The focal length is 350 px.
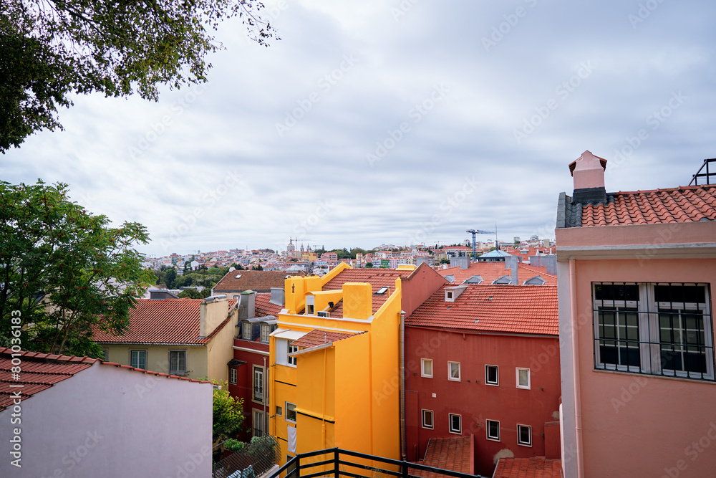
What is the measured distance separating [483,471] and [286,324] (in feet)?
36.0

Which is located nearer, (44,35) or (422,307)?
(44,35)

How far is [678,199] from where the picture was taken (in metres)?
7.56

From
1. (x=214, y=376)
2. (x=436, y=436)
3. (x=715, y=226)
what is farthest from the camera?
(x=214, y=376)

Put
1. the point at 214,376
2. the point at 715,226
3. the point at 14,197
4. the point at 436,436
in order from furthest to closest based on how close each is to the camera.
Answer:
the point at 214,376
the point at 436,436
the point at 14,197
the point at 715,226

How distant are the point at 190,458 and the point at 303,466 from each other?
12.9 feet

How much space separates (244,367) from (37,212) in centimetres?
1351

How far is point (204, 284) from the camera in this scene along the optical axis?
7825 cm

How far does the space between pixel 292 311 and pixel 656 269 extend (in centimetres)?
1571

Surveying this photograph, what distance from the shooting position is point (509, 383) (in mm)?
14250

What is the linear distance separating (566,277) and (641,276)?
1166mm

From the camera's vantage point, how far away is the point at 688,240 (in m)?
5.96

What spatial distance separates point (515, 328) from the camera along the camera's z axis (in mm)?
14320

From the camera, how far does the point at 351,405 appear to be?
547 inches

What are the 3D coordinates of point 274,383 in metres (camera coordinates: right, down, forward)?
(-4.34, 7.53, 18.47)

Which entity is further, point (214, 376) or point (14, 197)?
point (214, 376)

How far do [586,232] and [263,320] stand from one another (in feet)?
63.2

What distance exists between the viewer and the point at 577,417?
6543mm

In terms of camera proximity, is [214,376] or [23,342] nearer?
[23,342]

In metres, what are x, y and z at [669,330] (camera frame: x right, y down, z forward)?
(5.44, 1.60, 6.20)

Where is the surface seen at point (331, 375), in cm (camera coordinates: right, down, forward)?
(-101, 511, 1334)

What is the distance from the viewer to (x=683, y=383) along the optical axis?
5.99 metres

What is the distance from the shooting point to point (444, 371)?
15695 millimetres
